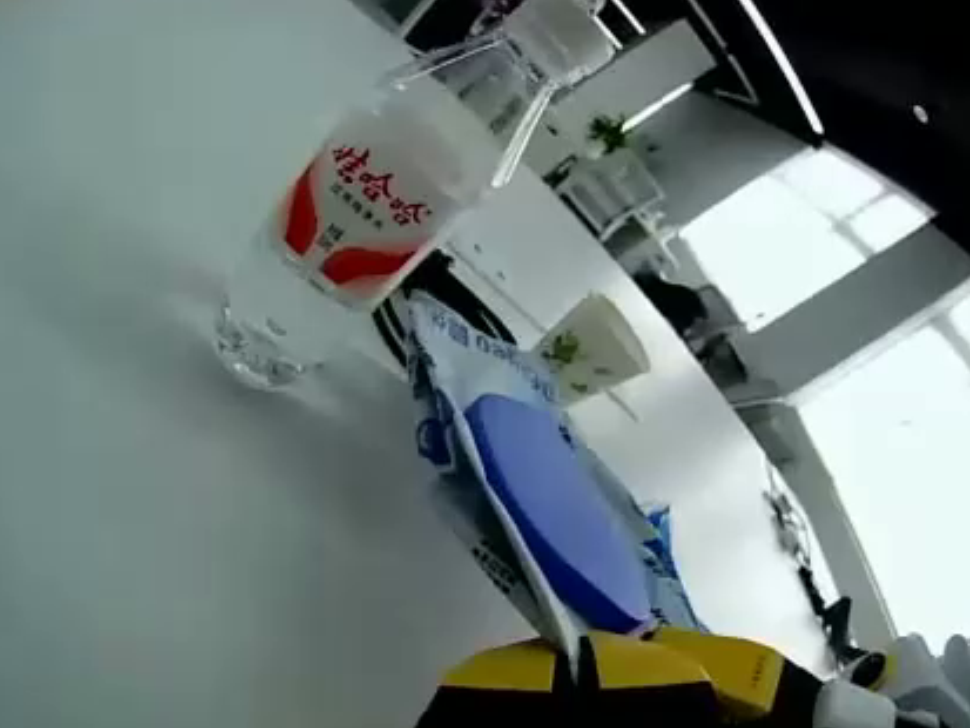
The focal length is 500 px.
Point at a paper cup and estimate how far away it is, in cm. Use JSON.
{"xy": [593, 351], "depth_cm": 34.4}
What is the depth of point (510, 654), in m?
0.10
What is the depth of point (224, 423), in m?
0.15
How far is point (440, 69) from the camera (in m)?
0.11
